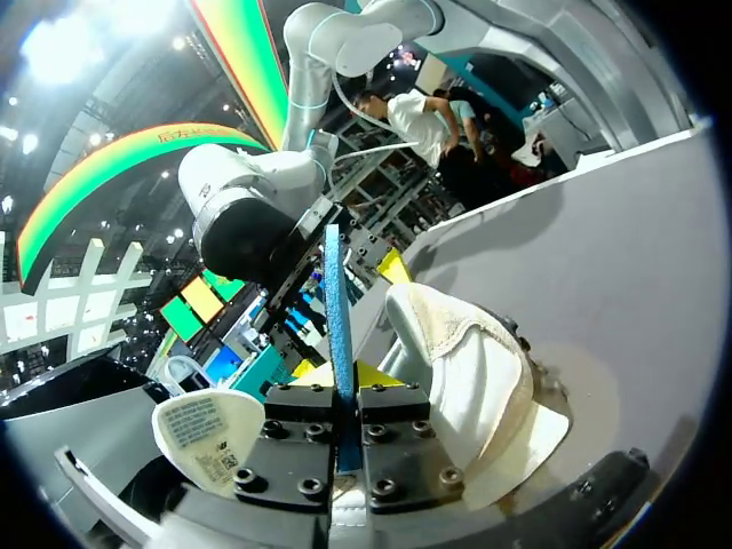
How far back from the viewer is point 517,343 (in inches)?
3.58

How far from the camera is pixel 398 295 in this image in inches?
4.31

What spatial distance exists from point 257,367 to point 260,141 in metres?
5.739

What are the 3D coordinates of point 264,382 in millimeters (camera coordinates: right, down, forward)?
(-196, 229, 447)

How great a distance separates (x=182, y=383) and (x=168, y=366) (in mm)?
531

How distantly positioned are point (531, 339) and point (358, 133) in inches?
100.16

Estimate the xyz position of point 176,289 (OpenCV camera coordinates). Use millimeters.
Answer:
(-5291, 469, 5624)

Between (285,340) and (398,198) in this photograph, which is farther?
(398,198)

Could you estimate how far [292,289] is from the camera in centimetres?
20.4

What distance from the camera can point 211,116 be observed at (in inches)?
139.89

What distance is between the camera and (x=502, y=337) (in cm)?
8.9

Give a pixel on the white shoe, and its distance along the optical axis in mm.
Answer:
(480, 366), 81 mm

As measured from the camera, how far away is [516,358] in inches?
3.28

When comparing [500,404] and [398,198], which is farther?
[398,198]

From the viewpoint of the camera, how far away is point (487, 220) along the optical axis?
1.417ft

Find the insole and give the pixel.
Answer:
(334, 310)

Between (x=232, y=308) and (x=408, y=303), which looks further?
(x=232, y=308)

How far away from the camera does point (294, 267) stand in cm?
19.8

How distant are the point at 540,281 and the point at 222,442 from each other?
27.8 cm
